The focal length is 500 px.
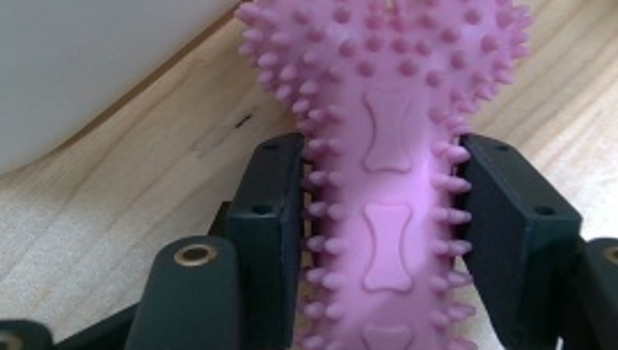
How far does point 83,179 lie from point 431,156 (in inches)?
3.64

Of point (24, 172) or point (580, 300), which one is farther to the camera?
point (24, 172)

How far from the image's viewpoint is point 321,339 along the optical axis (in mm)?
74

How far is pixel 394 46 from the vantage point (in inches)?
3.08

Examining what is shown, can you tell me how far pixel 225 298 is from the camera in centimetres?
6.2

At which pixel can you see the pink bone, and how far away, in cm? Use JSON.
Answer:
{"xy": [385, 216], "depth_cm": 7.3}

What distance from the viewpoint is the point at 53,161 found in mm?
130

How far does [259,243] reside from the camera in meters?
0.074

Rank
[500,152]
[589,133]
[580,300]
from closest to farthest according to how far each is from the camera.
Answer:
[580,300]
[500,152]
[589,133]

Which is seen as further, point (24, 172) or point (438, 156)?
point (24, 172)

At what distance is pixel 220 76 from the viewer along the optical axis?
0.130m

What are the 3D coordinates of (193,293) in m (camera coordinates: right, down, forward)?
(-0.014, 0.015, 0.063)

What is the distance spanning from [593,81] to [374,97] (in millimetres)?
80

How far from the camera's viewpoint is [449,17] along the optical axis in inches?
3.05

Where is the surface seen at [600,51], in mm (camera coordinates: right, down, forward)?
(76, -32, 124)

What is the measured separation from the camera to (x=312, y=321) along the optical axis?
2.96 inches

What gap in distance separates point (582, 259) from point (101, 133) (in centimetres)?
11.3

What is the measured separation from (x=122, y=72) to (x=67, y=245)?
46mm
